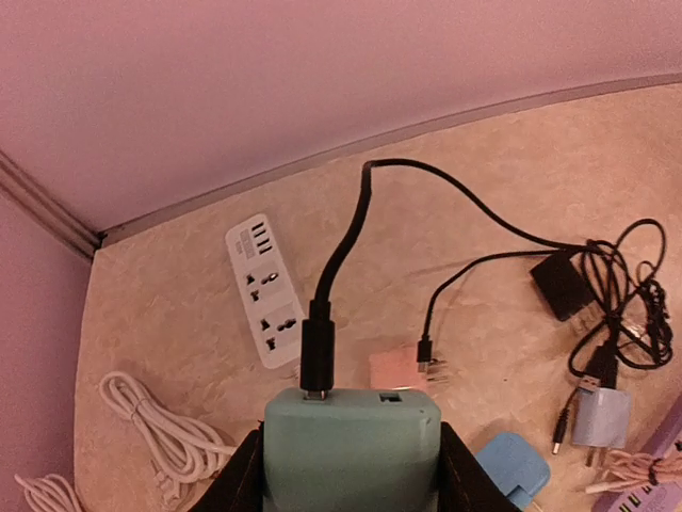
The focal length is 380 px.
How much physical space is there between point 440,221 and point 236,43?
0.891ft

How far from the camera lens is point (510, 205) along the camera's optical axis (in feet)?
1.13

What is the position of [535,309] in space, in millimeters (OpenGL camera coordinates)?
(163, -45, -288)

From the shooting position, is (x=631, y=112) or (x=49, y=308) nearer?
(x=631, y=112)

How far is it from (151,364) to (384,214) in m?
0.29

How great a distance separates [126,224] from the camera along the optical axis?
1.669 feet

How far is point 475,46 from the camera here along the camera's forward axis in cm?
36.7

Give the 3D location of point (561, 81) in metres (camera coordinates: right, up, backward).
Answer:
(0.297, 0.237, -0.413)

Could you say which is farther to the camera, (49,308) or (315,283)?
(49,308)

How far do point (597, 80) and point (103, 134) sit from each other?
660 millimetres

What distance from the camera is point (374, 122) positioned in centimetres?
44.3

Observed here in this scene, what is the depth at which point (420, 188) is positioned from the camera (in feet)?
1.25

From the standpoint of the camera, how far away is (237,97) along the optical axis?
380mm

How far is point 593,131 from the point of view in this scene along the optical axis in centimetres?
36.2

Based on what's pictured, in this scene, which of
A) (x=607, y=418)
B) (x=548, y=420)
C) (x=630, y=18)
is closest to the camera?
(x=607, y=418)

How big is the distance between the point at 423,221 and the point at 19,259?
19.99 inches

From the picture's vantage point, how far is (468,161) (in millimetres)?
382
